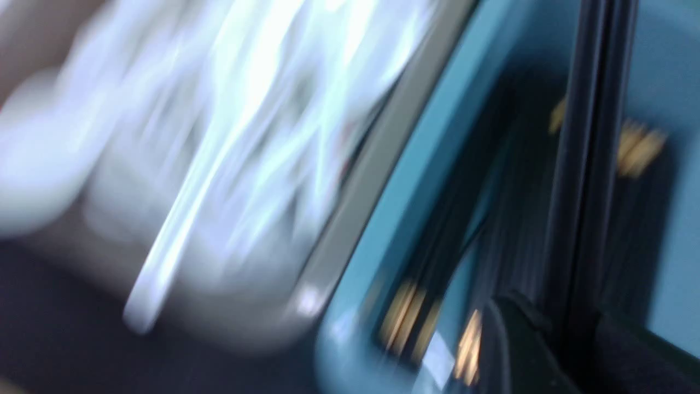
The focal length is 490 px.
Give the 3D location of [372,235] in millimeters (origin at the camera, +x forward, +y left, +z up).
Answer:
(256, -6, -15)

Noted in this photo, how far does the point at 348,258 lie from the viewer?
25.1 cm

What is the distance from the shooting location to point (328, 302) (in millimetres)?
247

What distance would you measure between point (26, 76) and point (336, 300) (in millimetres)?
240

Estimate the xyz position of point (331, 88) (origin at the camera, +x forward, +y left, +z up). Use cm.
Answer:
(30.8, 1.8, 7.3)

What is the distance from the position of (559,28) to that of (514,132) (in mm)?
90

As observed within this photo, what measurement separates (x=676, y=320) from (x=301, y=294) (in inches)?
10.16

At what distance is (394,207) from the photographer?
0.262 metres

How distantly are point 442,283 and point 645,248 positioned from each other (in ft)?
0.492

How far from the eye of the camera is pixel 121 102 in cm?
29.6

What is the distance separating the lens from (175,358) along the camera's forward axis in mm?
299

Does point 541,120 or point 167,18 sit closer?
point 167,18

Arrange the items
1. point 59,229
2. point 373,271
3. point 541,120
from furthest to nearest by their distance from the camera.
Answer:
point 541,120 → point 59,229 → point 373,271

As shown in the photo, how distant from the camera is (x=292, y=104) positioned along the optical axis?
29.9 centimetres

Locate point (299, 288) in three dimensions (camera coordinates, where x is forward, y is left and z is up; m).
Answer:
(0.248, 0.030, -0.041)

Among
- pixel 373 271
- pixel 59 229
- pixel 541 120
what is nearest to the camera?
pixel 373 271

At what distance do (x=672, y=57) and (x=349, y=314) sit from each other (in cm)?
29.7

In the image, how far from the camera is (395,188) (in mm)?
265

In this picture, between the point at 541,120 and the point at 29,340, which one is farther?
the point at 541,120

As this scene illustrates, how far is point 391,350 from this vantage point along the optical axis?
1.000 feet

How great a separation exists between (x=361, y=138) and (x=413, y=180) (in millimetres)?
46

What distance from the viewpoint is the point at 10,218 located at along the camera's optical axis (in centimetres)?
29.1

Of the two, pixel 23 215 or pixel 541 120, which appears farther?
pixel 541 120
